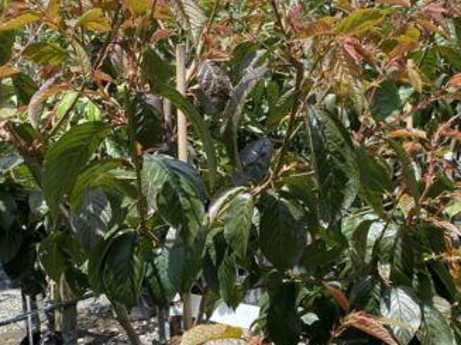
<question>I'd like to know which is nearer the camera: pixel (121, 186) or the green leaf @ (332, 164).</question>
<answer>the green leaf @ (332, 164)</answer>
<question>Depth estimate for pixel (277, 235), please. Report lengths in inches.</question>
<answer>Its depth is about 44.4 inches.</answer>
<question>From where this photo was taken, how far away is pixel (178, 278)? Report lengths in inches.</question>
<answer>It's about 43.6 inches away.</answer>
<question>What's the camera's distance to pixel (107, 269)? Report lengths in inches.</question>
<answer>44.3 inches, roughly.</answer>
